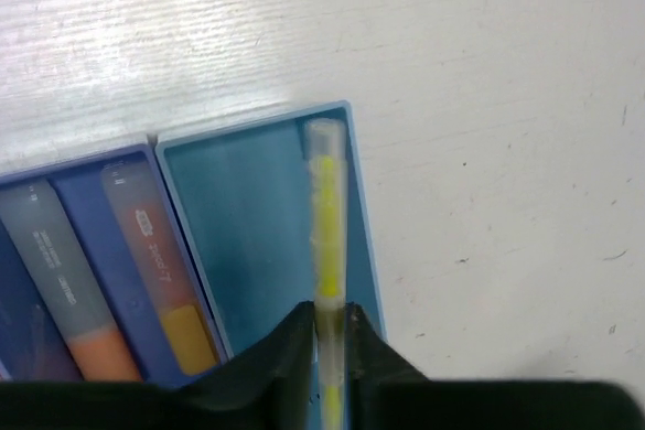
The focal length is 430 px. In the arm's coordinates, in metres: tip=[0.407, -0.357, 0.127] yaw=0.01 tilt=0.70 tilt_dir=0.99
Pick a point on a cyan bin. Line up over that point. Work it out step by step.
Cyan bin: at (244, 237)
Where the gripper would land: (328, 313)
Offset right in the picture ≈ -0.006 m
Offset up in the picture ≈ 0.001 m
Picture right, in the arm's axes = (cos(yaw), sin(yaw)) = (cos(0.01), sin(0.01)) = (1.000, 0.010)
Picture up, in the arm's axes = (-sin(yaw), cos(yaw)) = (-0.010, 1.000)
Move = offset right * picture right + offset up * picture up = -0.006 * (1.000, 0.010) + 0.001 * (-0.010, 1.000) = (-0.006, 0.001) m
Goal = tip + move = (0.407, -0.357) + (-0.006, 0.001) = (0.401, -0.356) m
Distance to move = sqrt((-0.006)^2 + 0.001^2) = 0.006 m
Lined up already (within 0.02 m)? 0.006 < 0.02, so yes
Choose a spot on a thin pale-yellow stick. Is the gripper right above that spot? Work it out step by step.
Thin pale-yellow stick: at (325, 204)
Where the gripper would land: (328, 313)
Offset right in the picture ≈ -0.001 m
Offset up in the picture ≈ 0.037 m
Picture right, in the arm's axes = (cos(yaw), sin(yaw)) = (cos(0.01), sin(0.01)) = (1.000, 0.010)
Picture up, in the arm's axes = (-sin(yaw), cos(yaw)) = (-0.010, 1.000)
Move = offset right * picture right + offset up * picture up = -0.001 * (1.000, 0.010) + 0.037 * (-0.010, 1.000) = (-0.001, 0.037) m
Goal = tip + move = (0.407, -0.357) + (-0.001, 0.037) = (0.406, -0.320) m
Distance to move = sqrt((-0.001)^2 + 0.037^2) = 0.037 m
Lined up (within 0.02 m)? 0.037 >= 0.02, so no
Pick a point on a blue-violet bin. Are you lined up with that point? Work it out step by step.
Blue-violet bin: at (79, 193)
Where the gripper would land: (328, 313)
Offset right in the picture ≈ -0.081 m
Offset up in the picture ≈ 0.031 m
Picture right, in the arm's axes = (cos(yaw), sin(yaw)) = (cos(0.01), sin(0.01)) = (1.000, 0.010)
Picture up, in the arm's axes = (-sin(yaw), cos(yaw)) = (-0.010, 1.000)
Move = offset right * picture right + offset up * picture up = -0.081 * (1.000, 0.010) + 0.031 * (-0.010, 1.000) = (-0.081, 0.030) m
Goal = tip + move = (0.407, -0.357) + (-0.081, 0.030) = (0.326, -0.327) m
Distance to move = sqrt((-0.081)^2 + 0.030^2) = 0.086 m
Lined up (within 0.02 m)? 0.086 >= 0.02, so no
